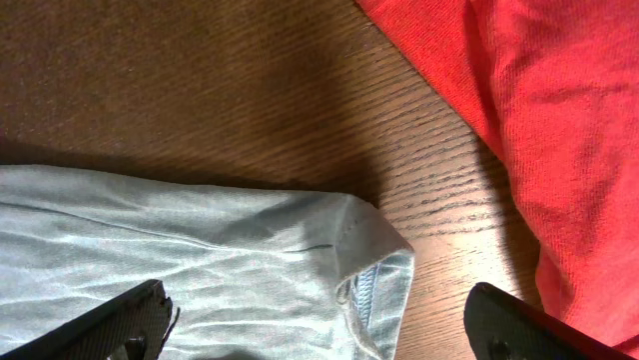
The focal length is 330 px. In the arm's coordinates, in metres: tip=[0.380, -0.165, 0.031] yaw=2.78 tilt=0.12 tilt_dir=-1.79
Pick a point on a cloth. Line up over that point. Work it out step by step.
Cloth: pixel (283, 265)
Going straight down, the gripper lands at: (318, 234)
Gap right in the image ≈ -0.015 m
Gap up in the image ≈ -0.014 m
Image right, in the arm's axes = (cos(yaw), sin(yaw)) = (cos(2.78), sin(2.78)) = (-0.935, 0.354)
Image up, in the arm's axes = (-sin(yaw), cos(yaw)) = (-0.354, -0.935)
Move = gap right × image right + gap up × image up = -0.015 × (-0.935, 0.354) + (-0.014) × (-0.354, -0.935) = (0.019, 0.008) m
New position = tip + move = (0.380, -0.165) + (0.019, 0.008) = (0.399, -0.157) m
Length of the move = √(0.019² + 0.008²) = 0.021 m
Already lined up (within 0.02 m)? 0.021 ≥ 0.02, so no
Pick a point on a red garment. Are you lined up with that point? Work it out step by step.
Red garment: pixel (529, 61)
Going straight down, the gripper lands at: (318, 234)
Gap right in the image ≈ 0.062 m
Gap up in the image ≈ 0.066 m
Image right, in the arm's axes = (cos(yaw), sin(yaw)) = (cos(2.78), sin(2.78)) = (-0.935, 0.354)
Image up, in the arm's axes = (-sin(yaw), cos(yaw)) = (-0.354, -0.935)
Move = gap right × image right + gap up × image up = 0.062 × (-0.935, 0.354) + 0.066 × (-0.354, -0.935) = (-0.081, -0.040) m
New position = tip + move = (0.380, -0.165) + (-0.081, -0.040) = (0.299, -0.205) m
Length of the move = √((-0.081)² + (-0.040)²) = 0.090 m
Lined up (within 0.02 m)? 0.090 ≥ 0.02, so no
